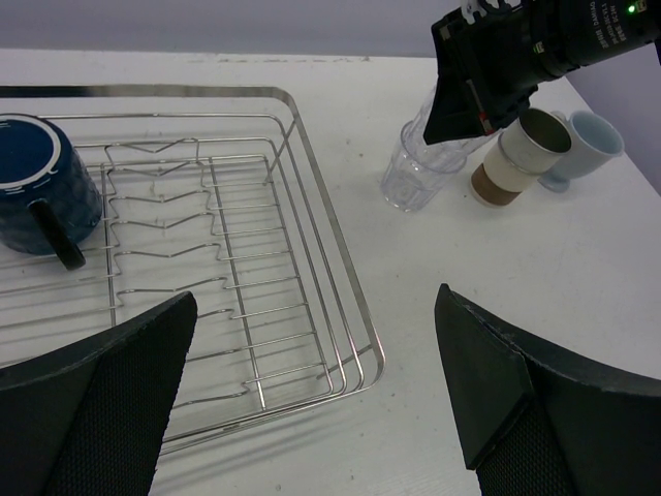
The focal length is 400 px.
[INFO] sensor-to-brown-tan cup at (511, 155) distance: 0.49 m
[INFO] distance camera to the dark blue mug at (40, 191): 0.29 m
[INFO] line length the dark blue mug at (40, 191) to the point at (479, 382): 0.33 m
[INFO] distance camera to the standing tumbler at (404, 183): 0.48 m
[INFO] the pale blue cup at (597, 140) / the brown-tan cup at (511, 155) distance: 0.19 m
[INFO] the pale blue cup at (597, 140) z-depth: 0.58 m
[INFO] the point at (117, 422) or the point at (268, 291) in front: the point at (117, 422)
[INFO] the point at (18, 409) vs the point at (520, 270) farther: the point at (520, 270)
